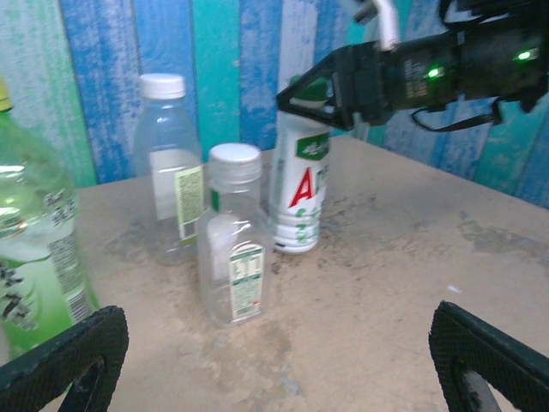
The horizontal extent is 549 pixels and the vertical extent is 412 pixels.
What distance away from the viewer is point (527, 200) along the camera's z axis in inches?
25.42

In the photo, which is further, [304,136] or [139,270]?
[139,270]

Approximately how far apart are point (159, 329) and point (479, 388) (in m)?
0.28

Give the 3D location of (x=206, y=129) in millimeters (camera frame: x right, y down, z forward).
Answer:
(-135, -149, 648)

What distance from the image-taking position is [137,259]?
38.7 cm

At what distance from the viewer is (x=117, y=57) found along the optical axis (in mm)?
509

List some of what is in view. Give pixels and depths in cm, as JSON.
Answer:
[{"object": "white bottle", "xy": [300, 193], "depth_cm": 37.0}]

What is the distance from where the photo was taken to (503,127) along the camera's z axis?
2.116 ft

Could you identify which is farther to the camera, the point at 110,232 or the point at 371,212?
the point at 371,212

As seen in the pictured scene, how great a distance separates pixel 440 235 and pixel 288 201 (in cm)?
24.7

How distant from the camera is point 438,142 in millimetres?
757

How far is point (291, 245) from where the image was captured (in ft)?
1.32

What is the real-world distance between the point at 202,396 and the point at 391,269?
256mm

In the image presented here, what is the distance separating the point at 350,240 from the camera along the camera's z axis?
45.0 cm

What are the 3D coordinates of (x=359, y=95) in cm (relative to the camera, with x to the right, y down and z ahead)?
(6.8, -9.0, 27.2)

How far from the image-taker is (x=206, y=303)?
31.3 centimetres

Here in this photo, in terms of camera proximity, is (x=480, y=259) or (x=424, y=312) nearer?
(x=424, y=312)

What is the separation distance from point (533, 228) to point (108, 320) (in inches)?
24.03
